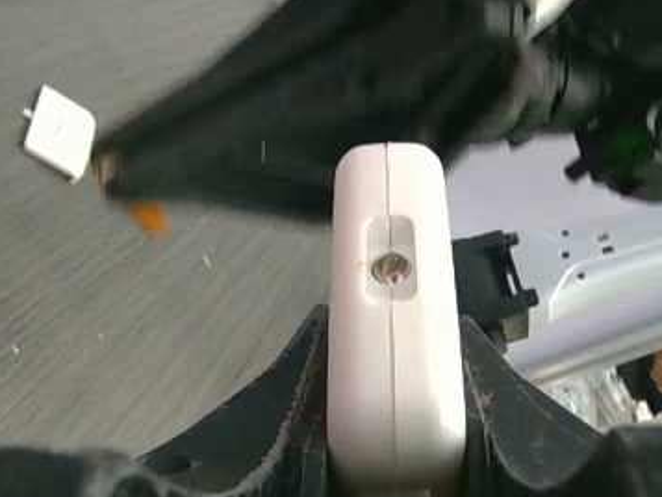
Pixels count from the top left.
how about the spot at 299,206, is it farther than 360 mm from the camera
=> no
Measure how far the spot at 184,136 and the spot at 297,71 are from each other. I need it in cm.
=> about 3.9 cm
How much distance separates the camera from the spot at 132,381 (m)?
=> about 0.381 m
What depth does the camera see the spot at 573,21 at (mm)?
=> about 261 mm
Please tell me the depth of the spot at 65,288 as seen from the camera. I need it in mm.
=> about 370 mm
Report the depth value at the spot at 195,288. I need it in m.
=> about 0.454 m
